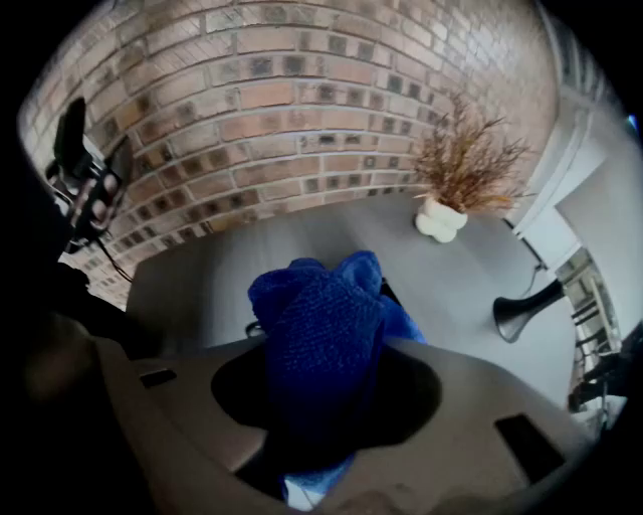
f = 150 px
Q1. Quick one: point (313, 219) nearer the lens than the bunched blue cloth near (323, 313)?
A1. No

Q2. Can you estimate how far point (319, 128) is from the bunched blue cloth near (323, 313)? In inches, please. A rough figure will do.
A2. Approx. 17in

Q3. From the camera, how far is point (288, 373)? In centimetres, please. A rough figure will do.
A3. Approx. 6cm

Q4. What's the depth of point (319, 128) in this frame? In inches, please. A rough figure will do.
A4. Approx. 12in

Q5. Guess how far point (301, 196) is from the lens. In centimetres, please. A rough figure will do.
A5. Approx. 45cm

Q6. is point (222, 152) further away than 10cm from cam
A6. Yes

